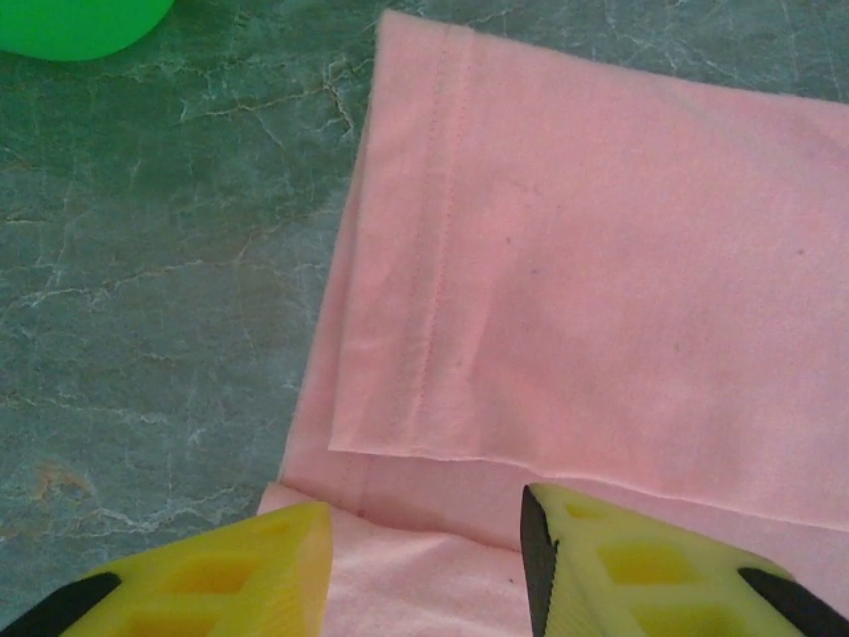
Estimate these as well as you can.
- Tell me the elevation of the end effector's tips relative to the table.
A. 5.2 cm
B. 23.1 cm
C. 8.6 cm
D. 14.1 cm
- A. 5.2 cm
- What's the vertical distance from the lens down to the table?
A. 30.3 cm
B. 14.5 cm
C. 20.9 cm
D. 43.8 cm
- B. 14.5 cm
